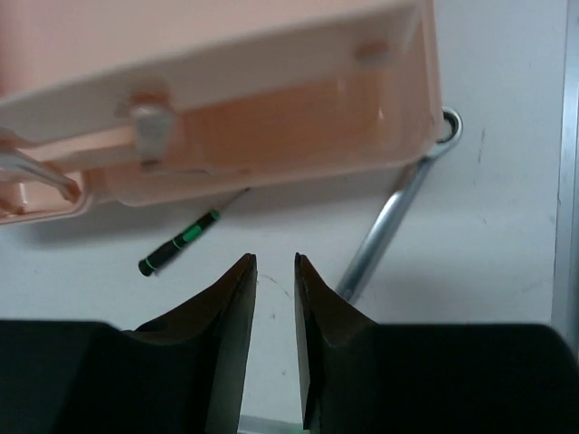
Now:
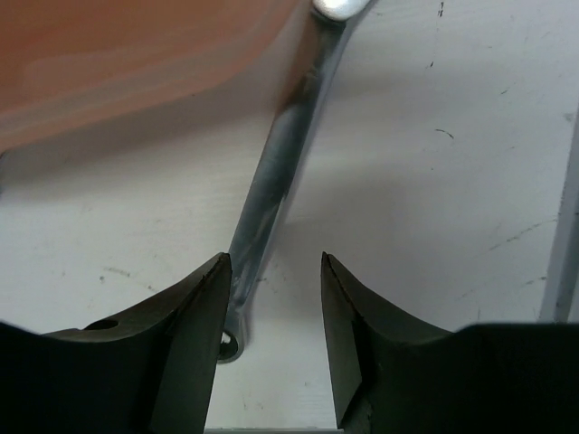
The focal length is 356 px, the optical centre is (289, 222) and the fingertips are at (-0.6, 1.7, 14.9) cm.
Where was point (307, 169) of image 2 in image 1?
[398, 232]
